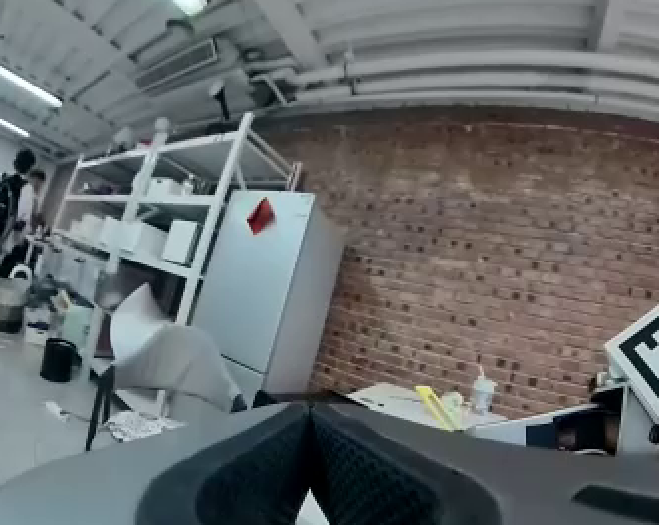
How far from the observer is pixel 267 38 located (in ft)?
6.64

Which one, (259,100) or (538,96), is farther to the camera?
(259,100)

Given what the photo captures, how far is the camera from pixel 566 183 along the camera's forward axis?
4.854 feet

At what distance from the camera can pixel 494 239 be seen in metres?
1.58

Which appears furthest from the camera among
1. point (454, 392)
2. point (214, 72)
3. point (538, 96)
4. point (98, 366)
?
point (214, 72)

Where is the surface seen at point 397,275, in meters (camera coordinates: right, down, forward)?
(0.399, 0.076, 1.759)

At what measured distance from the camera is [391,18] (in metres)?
1.66

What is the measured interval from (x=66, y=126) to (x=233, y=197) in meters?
5.14

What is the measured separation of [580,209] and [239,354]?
76.73 inches

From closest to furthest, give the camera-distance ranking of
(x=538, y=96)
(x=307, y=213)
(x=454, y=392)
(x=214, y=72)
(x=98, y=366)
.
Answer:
(x=454, y=392)
(x=307, y=213)
(x=538, y=96)
(x=98, y=366)
(x=214, y=72)

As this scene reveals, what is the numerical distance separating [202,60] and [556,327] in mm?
2953

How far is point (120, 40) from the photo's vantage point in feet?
6.89

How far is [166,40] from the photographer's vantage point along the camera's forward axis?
211.4 centimetres

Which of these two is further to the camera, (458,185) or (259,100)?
(259,100)

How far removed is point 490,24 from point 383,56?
2.636 feet

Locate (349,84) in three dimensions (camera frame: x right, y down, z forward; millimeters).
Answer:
(151, -1226, 1895)

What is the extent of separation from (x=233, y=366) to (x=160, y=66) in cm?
261.1

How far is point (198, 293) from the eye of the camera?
1517mm

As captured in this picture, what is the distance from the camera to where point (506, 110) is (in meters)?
1.72

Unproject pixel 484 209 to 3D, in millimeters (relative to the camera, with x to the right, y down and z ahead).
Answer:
(899, -301, 1642)

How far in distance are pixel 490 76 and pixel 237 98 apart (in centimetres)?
196.0

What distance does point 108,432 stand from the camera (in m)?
0.73

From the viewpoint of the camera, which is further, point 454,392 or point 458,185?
point 458,185
